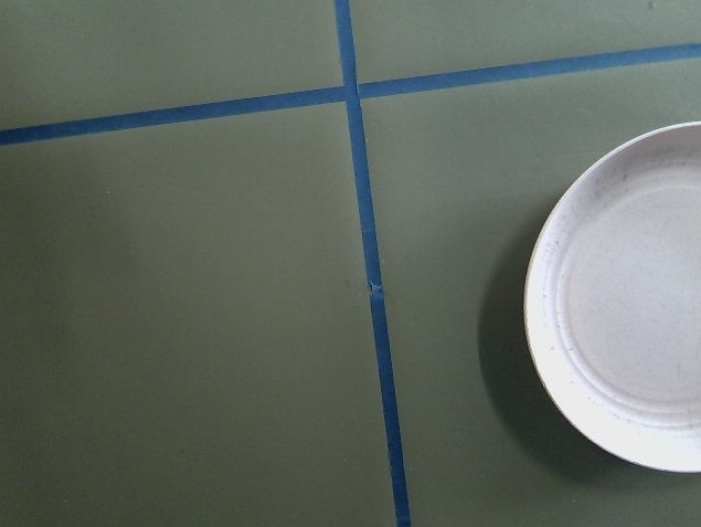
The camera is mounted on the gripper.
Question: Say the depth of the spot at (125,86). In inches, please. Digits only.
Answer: 13.8

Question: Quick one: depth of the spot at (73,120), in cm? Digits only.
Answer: 35.3

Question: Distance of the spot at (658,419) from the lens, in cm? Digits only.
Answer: 35.9

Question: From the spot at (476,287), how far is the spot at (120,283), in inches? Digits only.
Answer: 9.8

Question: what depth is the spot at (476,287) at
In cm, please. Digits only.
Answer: 36.2

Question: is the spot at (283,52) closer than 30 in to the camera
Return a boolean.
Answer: true

